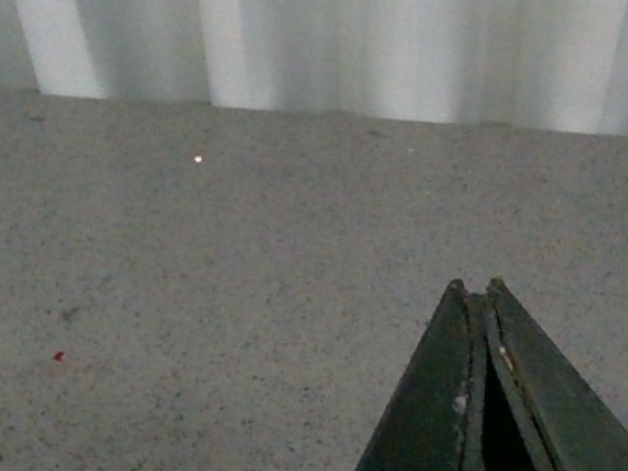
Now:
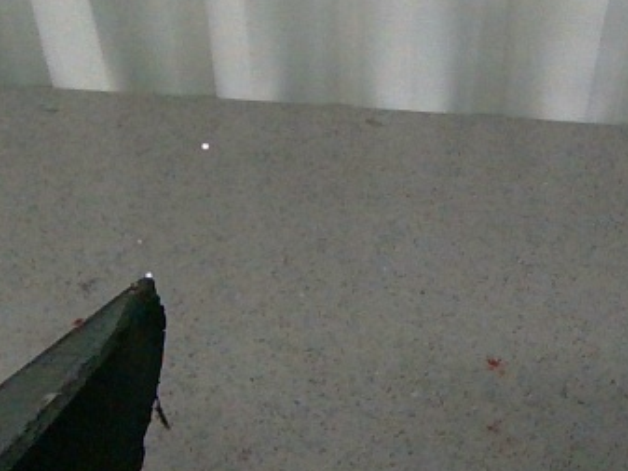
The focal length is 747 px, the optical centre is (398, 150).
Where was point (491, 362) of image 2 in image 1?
hidden
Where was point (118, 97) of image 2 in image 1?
[107, 105]
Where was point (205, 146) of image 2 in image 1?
[198, 159]
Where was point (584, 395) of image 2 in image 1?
hidden
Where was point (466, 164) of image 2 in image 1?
[473, 180]
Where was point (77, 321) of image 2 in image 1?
[57, 355]
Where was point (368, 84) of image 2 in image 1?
[370, 92]
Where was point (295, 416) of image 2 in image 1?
[289, 465]
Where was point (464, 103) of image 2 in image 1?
[471, 113]
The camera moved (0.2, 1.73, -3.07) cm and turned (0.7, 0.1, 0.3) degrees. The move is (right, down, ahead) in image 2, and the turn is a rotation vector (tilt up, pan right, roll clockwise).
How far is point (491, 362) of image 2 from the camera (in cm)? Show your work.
Same point in image 1: hidden, so can't triangulate
Estimated depth ≈ 41.1 cm
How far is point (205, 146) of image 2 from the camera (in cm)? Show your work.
Same point in image 1: (198, 159)
Lens distortion: small
Without the rotation = (198, 159) rotated by (-0.7, -0.1, -0.3) degrees = (197, 169)
Shift in y = 169 - 146 = 23 px
Pixels from centre = 169 - 150 = 19 px
Depth = (focal length * move down - pixels from centre * move ahead) / shift = (747 * 1.73 - 19 * (-3.07)) / 23 = (1292.31 - (-58.33)) / 23 = 1350.64 / 23 = 58.7 cm
